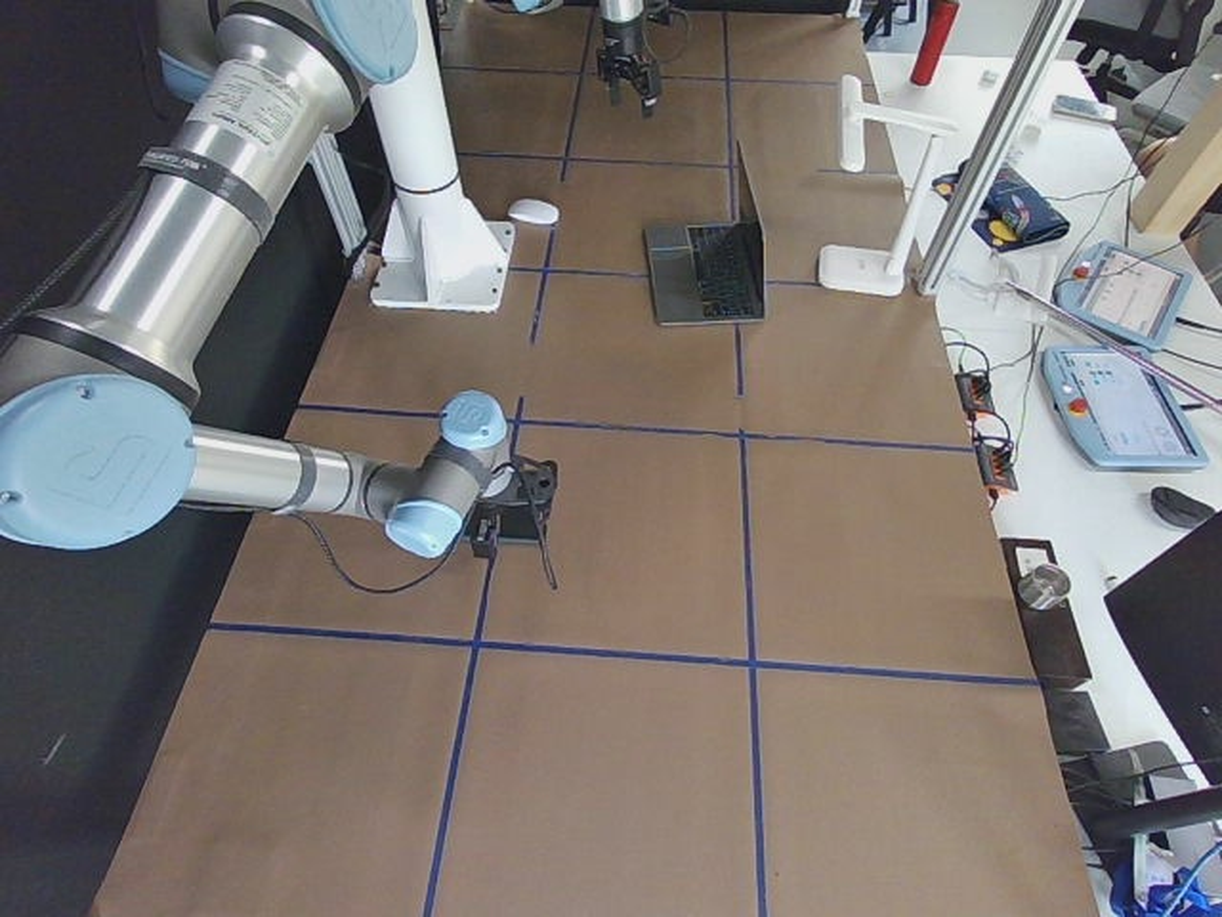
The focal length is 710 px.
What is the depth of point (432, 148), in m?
1.21
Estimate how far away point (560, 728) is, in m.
0.96
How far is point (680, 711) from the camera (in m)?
0.97
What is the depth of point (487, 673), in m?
1.00
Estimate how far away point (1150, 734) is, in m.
1.05
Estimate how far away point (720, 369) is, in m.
1.32
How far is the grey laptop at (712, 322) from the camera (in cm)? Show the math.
Edge pixels: (661, 325), (764, 319)
Actual span ≈ 20.5 cm
Span in the image = sqrt((764 - 661)^2 + (325 - 319)^2) = 103 px
Depth = focal length * actual span / span in the image = 710 * 20.5 / 103 = 141.3 cm
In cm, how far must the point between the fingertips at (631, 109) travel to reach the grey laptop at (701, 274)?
34.5
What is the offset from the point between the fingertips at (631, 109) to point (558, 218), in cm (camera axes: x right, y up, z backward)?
-15.5, -14.8, -19.5
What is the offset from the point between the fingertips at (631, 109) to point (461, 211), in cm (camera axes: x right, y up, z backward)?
-32.5, -20.5, 2.5
